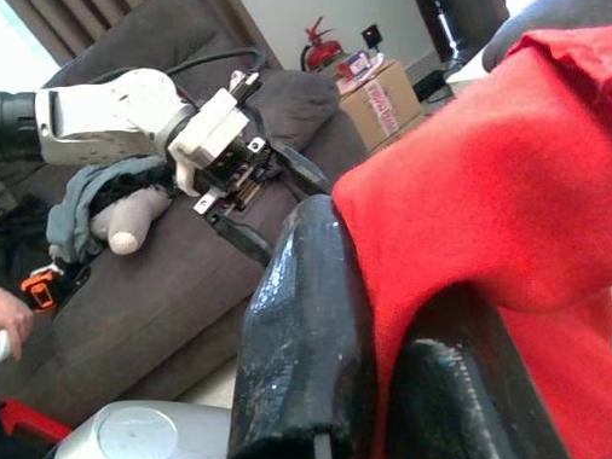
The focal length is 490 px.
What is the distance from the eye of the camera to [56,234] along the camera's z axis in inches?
49.92

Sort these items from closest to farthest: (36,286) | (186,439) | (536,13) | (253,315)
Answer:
1. (253,315)
2. (186,439)
3. (536,13)
4. (36,286)

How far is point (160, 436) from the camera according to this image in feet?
1.140

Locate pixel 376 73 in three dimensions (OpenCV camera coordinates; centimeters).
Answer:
(19.8, -44.0, 136.9)

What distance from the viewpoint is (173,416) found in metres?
0.365

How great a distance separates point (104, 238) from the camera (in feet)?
4.218

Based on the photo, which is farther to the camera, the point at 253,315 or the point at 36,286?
the point at 36,286

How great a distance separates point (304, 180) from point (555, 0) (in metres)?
0.649

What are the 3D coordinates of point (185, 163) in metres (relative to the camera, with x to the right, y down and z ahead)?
(-0.095, -0.052, 0.382)

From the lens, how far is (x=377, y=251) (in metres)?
0.063

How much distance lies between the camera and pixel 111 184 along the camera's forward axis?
1.256 metres

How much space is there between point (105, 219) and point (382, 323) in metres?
1.279

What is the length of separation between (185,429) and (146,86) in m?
0.270

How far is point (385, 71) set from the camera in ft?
4.478

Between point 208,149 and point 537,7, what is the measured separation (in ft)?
2.200

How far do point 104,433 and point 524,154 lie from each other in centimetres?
35.9

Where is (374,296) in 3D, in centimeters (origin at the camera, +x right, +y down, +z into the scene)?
(0.9, 0.8, 6.1)

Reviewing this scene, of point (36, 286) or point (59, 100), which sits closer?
point (59, 100)

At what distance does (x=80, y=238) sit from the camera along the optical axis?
4.181ft

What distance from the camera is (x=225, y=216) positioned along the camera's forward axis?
15.48 inches

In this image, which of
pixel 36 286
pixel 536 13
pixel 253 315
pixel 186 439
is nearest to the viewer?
pixel 253 315

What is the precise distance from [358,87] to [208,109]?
41.57 inches

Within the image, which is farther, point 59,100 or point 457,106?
point 59,100
